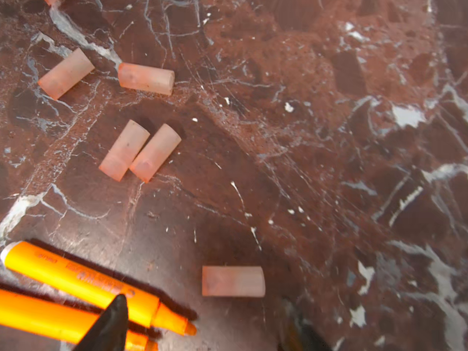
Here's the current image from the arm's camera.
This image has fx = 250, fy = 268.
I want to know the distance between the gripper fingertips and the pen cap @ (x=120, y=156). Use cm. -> 9.6
